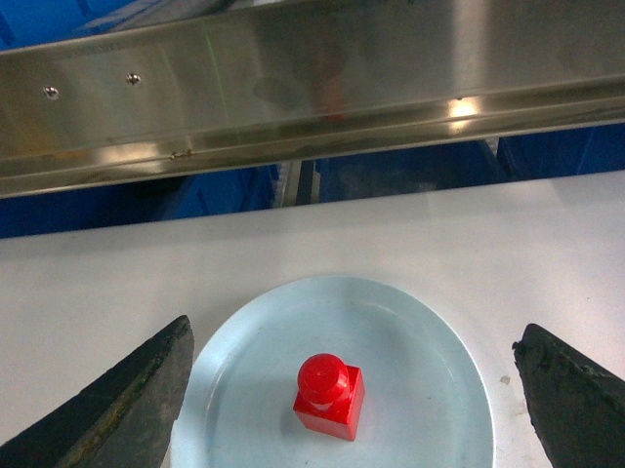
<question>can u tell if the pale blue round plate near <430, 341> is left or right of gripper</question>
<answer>right</answer>
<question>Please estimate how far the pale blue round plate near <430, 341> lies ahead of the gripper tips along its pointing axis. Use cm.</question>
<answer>Still 10.9 centimeters.</answer>
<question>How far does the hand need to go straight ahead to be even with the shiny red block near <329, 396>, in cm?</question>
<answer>About 4.9 centimeters, forward only.</answer>
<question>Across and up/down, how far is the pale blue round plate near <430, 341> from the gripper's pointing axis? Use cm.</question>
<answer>Shift 5.9 centimeters to the right and 11.0 centimeters down.</answer>
